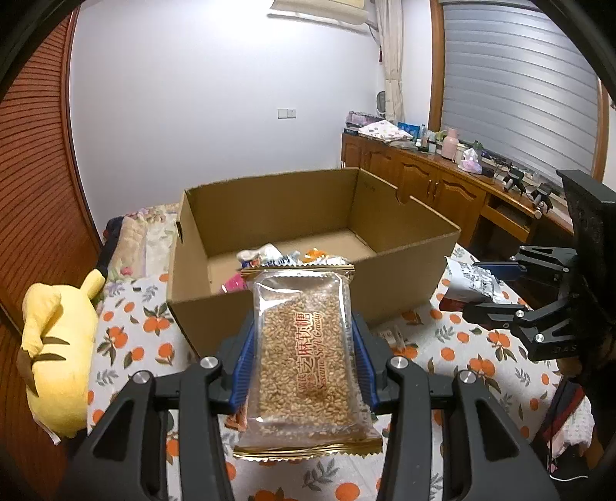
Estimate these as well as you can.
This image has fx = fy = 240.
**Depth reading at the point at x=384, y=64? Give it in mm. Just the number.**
1510

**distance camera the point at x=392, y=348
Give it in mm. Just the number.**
247

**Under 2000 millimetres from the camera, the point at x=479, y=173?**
Yes.

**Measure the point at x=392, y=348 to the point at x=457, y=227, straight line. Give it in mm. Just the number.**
161

